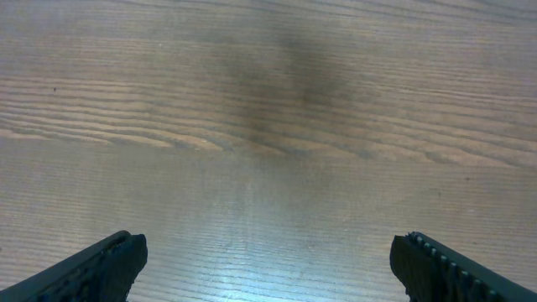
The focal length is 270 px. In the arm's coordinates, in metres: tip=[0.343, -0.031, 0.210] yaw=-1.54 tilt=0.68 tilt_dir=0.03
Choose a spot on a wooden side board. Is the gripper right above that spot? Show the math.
Wooden side board: pixel (269, 227)
Spot straight below the gripper: (268, 224)
Gap right in the picture ≈ 0.001 m
Gap up in the picture ≈ -0.004 m
Picture right, in the arm's axes = (cos(yaw), sin(yaw)) = (cos(-1.54), sin(-1.54)) = (0.031, -1.000)
Picture up, in the arm's axes = (-sin(yaw), cos(yaw)) = (1.000, 0.031)
Move = gap right × picture right + gap up × picture up = 0.001 × (0.031, -1.000) + (-0.004) × (1.000, 0.031) = (-0.004, -0.001) m
Target = tip + move = (0.343, -0.031) + (-0.004, -0.001) = (0.339, -0.032) m
Length of the move = √((-0.004)² + (-0.001)²) = 0.004 m
Lined up (within 0.02 m)? 0.004 < 0.02, so yes
